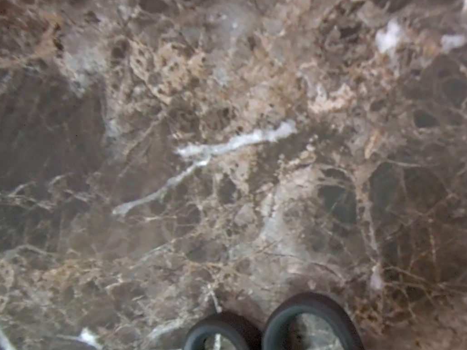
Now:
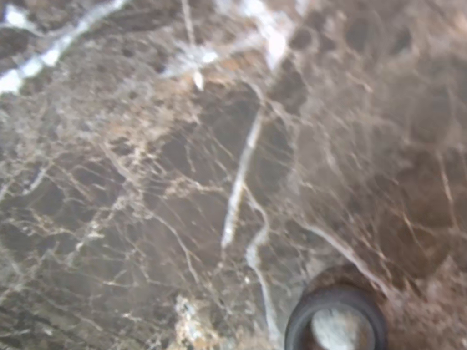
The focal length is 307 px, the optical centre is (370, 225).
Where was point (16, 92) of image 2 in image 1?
out of view
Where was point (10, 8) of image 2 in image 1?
[85, 331]
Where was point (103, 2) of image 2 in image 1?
out of view
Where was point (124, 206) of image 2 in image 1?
out of view
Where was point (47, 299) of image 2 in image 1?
out of view
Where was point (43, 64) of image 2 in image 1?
out of view
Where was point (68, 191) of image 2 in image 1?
out of view
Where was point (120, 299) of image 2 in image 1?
out of view
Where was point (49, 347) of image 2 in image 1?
out of view
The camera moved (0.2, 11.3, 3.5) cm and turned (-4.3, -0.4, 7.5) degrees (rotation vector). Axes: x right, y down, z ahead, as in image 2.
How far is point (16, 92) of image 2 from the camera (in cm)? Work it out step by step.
Same point in image 1: out of view, so can't triangulate
Depth by eye ≈ 10.4 cm
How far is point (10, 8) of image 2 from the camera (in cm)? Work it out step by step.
Same point in image 1: (85, 331)
Lens distortion: small, but non-square pixels can throw off triangulation
Depth by eye ≈ 9.9 cm
